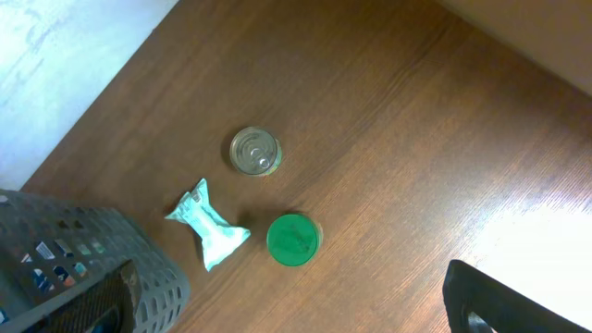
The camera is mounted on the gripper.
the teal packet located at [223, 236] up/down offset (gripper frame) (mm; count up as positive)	-207
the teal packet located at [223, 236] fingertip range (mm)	369
